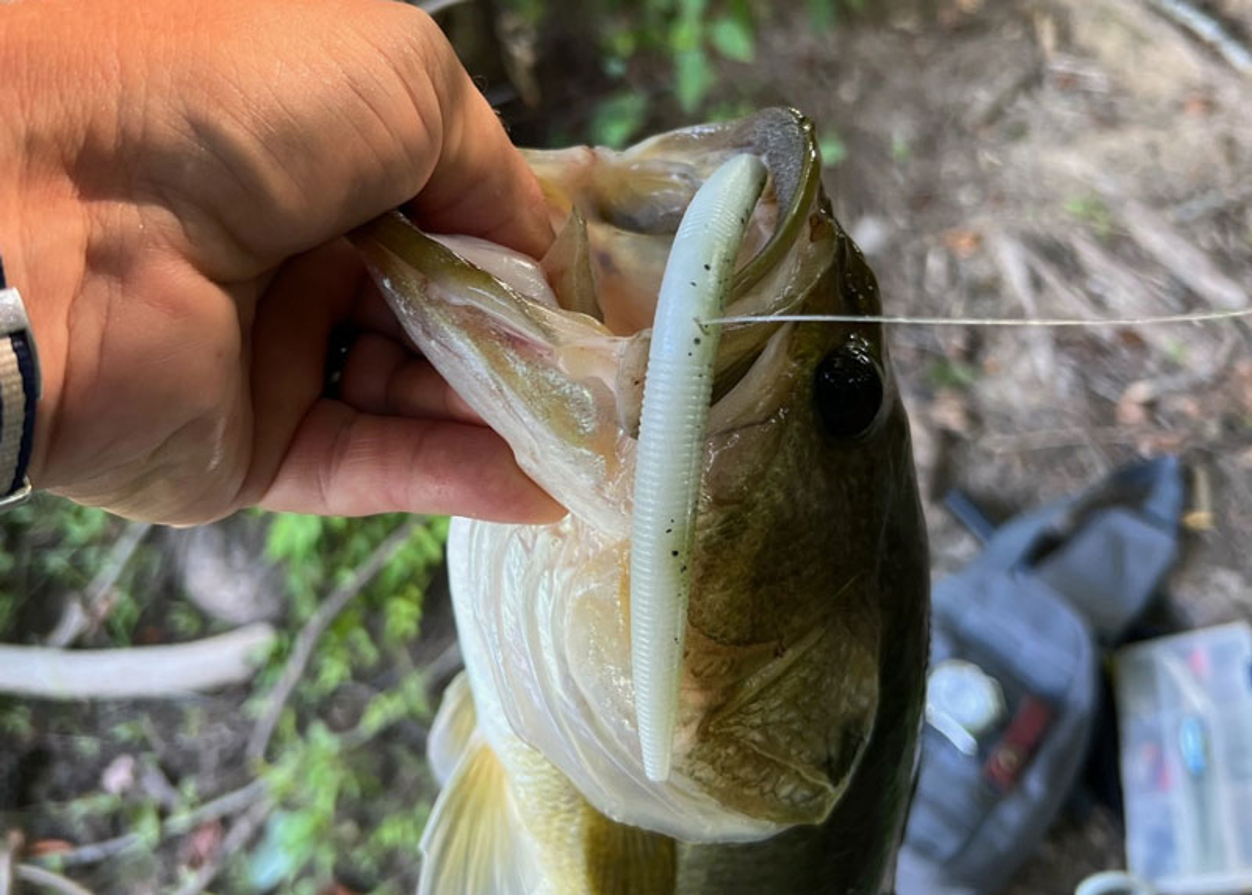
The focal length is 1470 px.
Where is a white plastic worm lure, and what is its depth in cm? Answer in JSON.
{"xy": [678, 442], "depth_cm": 28.8}
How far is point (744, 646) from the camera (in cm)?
35.1
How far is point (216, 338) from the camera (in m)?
0.33
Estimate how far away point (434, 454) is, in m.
0.38
